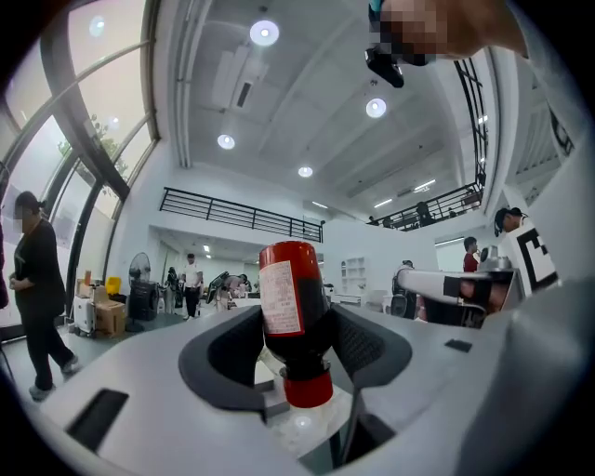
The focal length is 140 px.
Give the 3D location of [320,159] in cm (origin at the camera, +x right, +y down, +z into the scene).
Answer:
(105.8, -342.9, 557.7)

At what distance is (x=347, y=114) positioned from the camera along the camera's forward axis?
3.692 m

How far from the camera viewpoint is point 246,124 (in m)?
3.893

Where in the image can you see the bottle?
[291,320]

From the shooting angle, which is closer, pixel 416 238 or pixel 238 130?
pixel 416 238

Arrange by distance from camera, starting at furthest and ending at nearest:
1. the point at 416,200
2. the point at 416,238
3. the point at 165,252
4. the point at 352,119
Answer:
the point at 416,200 → the point at 165,252 → the point at 352,119 → the point at 416,238

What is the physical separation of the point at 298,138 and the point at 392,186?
5834 mm

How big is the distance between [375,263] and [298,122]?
5288 mm

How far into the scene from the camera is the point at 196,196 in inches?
154.96

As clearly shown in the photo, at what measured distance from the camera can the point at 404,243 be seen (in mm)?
3351

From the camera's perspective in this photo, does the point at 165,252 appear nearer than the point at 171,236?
No

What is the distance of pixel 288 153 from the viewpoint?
5314 millimetres

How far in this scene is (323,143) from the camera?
484.6cm

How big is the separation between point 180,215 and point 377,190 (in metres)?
9.199

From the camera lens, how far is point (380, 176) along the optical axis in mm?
6215

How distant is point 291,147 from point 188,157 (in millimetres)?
3769

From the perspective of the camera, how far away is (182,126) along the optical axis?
8.382ft

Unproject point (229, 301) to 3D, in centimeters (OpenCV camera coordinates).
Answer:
(-138.0, 131.3, 262.2)
